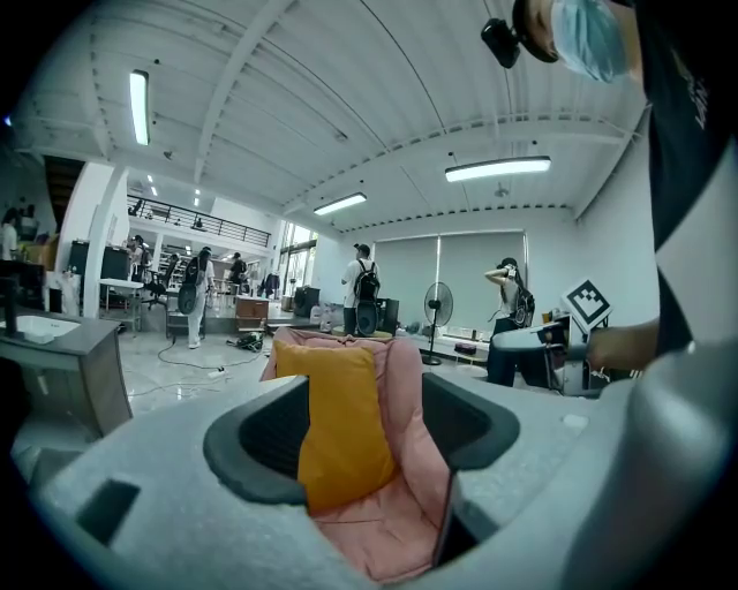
Who's farther from the camera here, the pillow at (337, 425) or the spot at pixel (494, 221)?
Probably the spot at pixel (494, 221).
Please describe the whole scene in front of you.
I'm looking through a wide, fisheye view into a bright white room with a high ceiling and long lights, where several people stand about, some wearing backpacks. Close to me is a pink padded seat or cushion with a yellow cushion on it, seen past the pale gripper. A person in a face mask and dark top is at the upper right, and a standing fan is by the far wall.
Judge whether the spot at pixel (376, 271) lies more than 3 m away from the camera. True or false?
False.
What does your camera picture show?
It shows a yellow cushion on a pink padded seat or cushion, in a large white room with several people, a standing fan and a balcony railing in the background.
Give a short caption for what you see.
Yellow cushion on pink padding in a busy white room
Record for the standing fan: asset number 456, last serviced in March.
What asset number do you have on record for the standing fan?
The standing fan's asset number is 456.
